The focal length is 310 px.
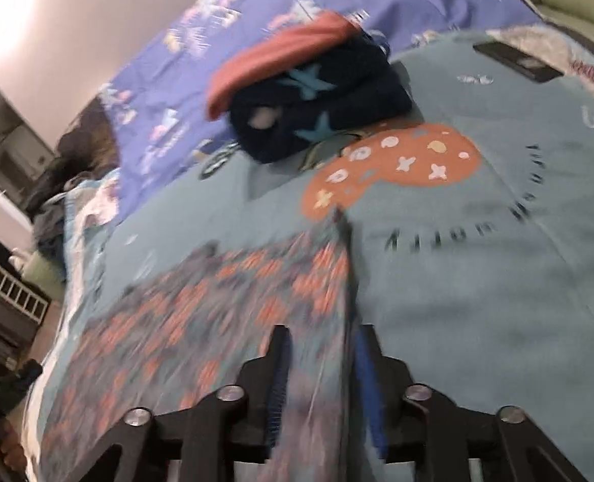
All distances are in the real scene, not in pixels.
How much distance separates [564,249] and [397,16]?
0.749 metres

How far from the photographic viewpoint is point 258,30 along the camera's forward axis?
81.9 cm

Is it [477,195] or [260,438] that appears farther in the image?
[477,195]

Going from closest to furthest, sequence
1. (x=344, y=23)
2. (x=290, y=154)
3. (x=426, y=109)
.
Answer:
1. (x=344, y=23)
2. (x=426, y=109)
3. (x=290, y=154)

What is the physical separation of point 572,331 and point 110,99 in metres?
1.617

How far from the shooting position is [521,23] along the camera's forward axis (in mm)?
454

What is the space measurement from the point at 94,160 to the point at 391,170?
1.549 m

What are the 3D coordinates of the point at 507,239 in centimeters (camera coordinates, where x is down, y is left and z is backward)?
(-0.2, -12.6, -15.7)

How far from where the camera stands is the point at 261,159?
0.352 meters

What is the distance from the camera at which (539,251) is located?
14.2cm

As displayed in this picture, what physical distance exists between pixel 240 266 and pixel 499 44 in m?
0.540

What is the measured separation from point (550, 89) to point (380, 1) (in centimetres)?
60.2

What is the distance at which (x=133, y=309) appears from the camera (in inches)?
13.16

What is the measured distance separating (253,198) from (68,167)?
143.2 centimetres

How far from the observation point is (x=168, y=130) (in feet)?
3.261

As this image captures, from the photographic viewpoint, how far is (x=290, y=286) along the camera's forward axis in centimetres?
21.1

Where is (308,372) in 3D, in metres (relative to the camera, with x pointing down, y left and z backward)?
(0.066, -0.005, -0.148)

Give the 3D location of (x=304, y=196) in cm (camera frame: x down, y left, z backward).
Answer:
(-4.0, -0.7, -28.1)

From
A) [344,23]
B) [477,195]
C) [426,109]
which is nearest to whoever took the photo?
[477,195]

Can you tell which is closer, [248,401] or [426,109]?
[248,401]

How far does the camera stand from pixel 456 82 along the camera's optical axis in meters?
0.315

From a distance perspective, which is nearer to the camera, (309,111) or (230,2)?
(309,111)

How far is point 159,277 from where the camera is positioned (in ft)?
1.145
